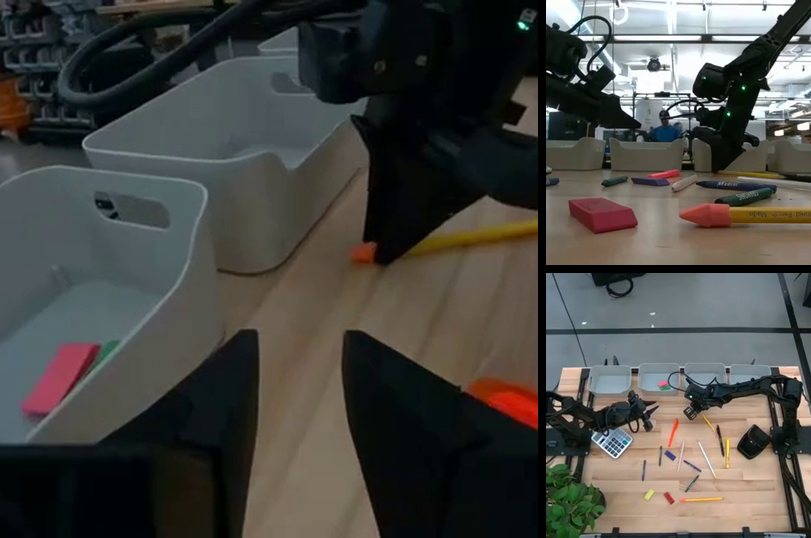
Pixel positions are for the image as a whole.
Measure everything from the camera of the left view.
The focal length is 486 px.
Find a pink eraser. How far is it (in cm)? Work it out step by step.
Pixel: (60, 372)
Opposite edges: (30, 416), (84, 344)
Apparent size = sqrt((84 - 30)^2 + (416 - 344)^2) = 90 px
True size ≈ 4.4 cm
Distance = focal length * true size / apparent size = 486 * 4.4 / 90 = 23.8 cm
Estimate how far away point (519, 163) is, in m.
0.173
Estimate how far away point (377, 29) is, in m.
0.190
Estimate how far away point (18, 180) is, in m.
0.272
